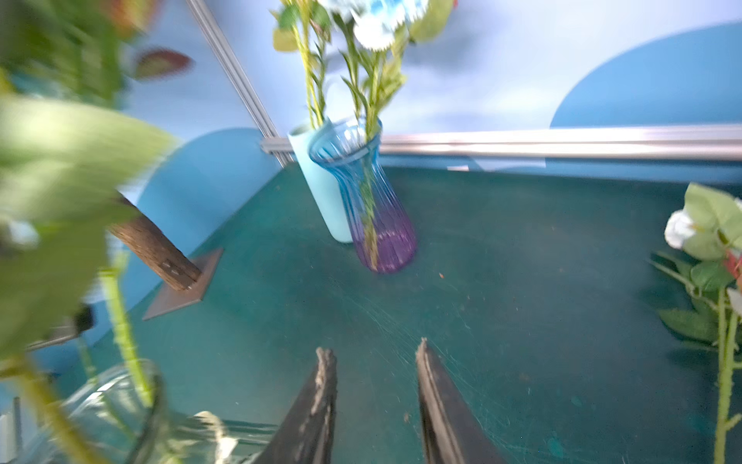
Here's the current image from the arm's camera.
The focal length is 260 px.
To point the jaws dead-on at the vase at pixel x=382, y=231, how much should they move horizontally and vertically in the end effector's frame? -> right: 1.5 centimeters, then down: 10.0 centimeters
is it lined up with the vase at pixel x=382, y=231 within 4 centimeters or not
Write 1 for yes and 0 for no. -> 0
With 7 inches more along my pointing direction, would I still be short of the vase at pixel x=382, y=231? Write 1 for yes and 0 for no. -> 1
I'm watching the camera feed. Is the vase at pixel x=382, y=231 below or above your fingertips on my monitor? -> above
